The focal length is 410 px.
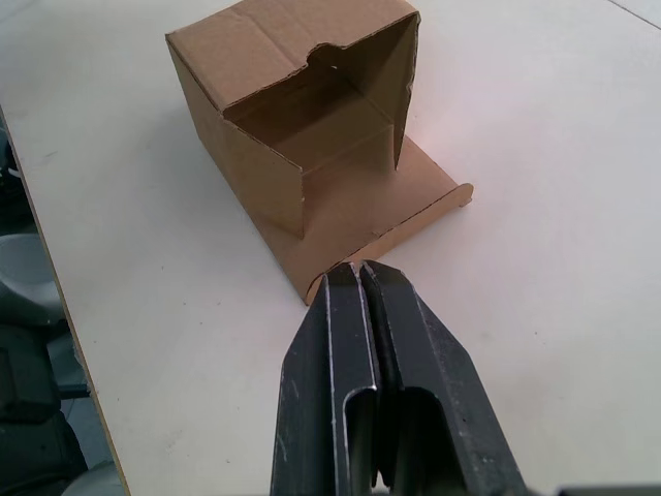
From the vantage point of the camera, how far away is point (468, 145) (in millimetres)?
221

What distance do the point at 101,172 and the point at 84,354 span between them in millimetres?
112

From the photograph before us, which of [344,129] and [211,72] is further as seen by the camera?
[344,129]

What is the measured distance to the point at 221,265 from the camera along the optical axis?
0.206 meters

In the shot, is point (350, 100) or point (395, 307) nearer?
point (395, 307)

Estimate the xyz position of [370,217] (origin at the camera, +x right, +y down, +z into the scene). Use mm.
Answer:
(21, -13, 205)

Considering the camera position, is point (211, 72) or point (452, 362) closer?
point (452, 362)

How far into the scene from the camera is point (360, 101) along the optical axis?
0.242 metres

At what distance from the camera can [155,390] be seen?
18.1cm

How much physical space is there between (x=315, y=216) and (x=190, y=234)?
6.8 centimetres

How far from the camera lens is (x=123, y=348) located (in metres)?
0.192

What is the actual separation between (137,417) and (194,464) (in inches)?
1.35

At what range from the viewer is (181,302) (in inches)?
7.84

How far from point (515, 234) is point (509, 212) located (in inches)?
0.48

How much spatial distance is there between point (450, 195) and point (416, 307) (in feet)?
0.446

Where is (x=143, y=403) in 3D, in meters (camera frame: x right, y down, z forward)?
(-0.083, 0.071, 0.179)

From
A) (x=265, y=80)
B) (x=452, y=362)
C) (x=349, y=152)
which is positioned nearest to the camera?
(x=452, y=362)

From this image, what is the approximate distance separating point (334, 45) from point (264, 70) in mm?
32

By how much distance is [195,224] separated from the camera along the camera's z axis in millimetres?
219

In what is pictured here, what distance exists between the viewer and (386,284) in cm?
7.7

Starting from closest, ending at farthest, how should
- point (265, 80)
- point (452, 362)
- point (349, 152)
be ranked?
point (452, 362)
point (265, 80)
point (349, 152)

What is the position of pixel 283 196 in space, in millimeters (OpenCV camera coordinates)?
(-21, -21, 183)

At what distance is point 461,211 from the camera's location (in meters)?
0.203
